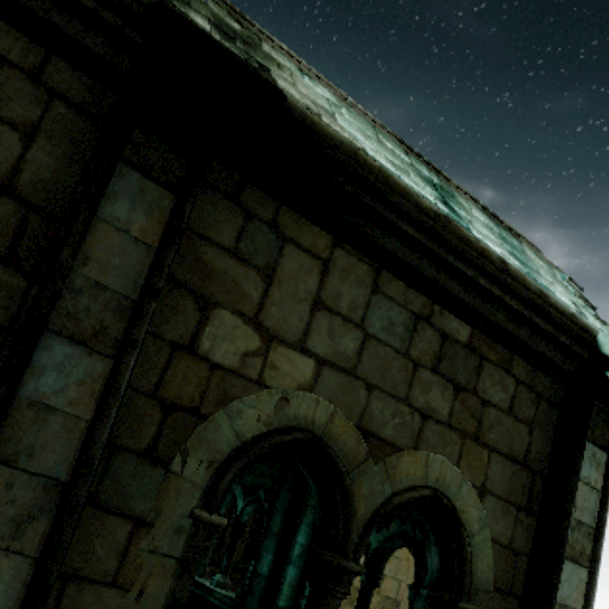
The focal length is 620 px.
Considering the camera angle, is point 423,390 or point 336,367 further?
point 423,390

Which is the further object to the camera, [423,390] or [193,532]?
[423,390]

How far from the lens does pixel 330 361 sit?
3.69 metres

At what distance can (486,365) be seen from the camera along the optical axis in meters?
4.50

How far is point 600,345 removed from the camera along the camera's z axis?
484cm

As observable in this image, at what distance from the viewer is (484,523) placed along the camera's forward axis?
427 cm

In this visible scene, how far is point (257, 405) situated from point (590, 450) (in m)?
2.87

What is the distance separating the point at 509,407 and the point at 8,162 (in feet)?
12.0

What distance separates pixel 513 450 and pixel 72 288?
3345 mm

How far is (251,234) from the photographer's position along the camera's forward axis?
11.4 feet

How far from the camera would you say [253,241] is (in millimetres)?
3470

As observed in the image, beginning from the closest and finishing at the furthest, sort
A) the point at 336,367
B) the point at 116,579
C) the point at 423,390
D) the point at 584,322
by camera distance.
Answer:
the point at 116,579 → the point at 336,367 → the point at 423,390 → the point at 584,322

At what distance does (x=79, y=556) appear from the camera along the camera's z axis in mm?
2659

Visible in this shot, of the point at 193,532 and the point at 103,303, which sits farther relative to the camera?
the point at 193,532

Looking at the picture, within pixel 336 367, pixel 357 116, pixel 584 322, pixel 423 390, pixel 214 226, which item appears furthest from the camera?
pixel 357 116

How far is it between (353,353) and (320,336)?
0.26 meters

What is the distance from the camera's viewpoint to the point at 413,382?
4.07m

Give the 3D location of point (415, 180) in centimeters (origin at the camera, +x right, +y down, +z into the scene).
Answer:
(93, -105, 559)

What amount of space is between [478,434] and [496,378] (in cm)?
44

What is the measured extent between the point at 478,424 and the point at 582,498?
3.52 ft

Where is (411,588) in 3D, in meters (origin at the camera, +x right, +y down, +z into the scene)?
(1.39, 3.74, 7.99)

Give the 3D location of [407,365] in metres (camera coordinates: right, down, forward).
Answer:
(0.65, 0.41, 4.05)

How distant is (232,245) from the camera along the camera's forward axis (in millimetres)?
3385
